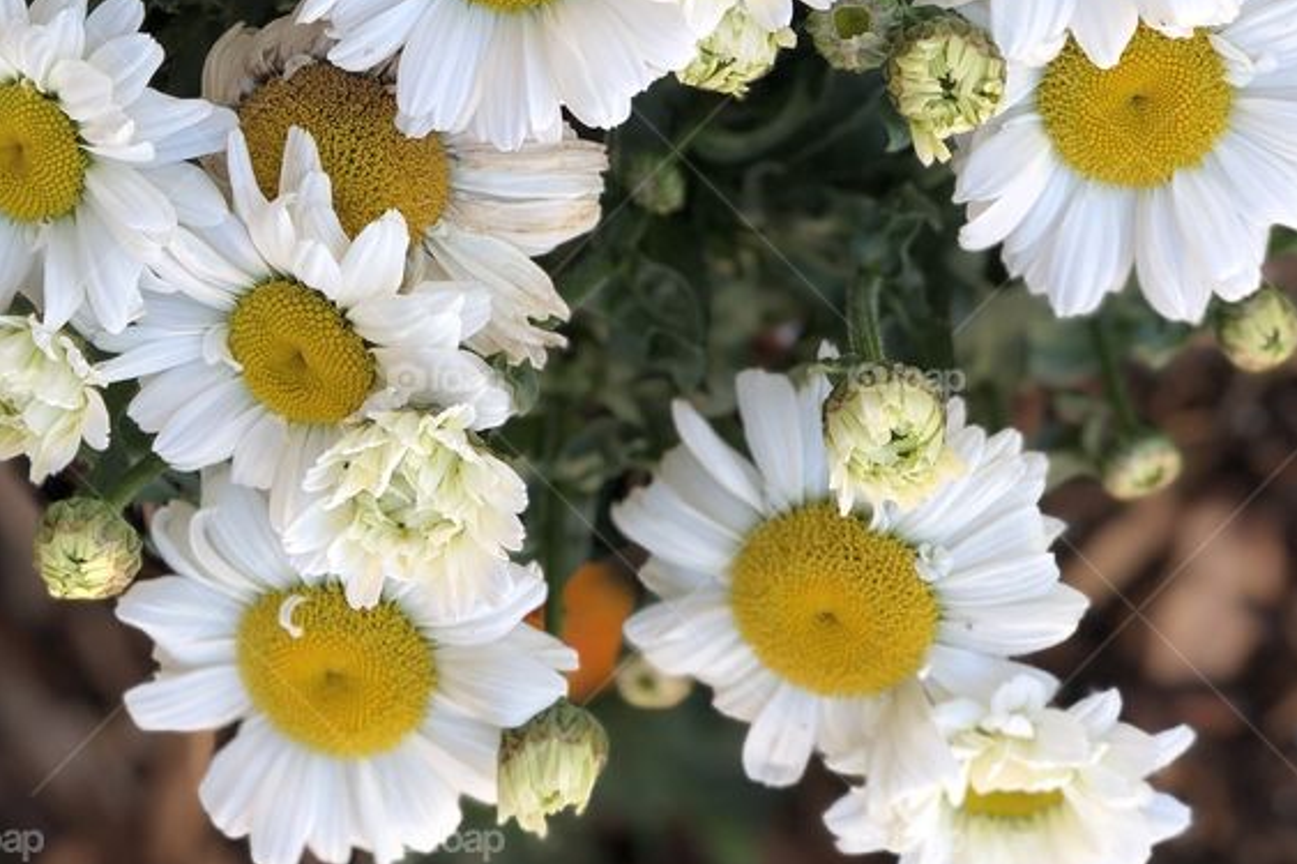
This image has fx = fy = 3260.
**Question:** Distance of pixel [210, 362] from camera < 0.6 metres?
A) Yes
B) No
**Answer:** A

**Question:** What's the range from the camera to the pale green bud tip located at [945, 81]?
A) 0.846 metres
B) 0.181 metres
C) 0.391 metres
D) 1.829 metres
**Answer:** C

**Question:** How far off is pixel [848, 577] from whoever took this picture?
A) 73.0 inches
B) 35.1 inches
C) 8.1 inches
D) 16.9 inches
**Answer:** D

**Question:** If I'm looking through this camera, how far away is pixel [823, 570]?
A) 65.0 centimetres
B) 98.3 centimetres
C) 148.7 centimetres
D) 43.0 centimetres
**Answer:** D

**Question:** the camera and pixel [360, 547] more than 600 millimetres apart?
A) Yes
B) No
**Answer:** B

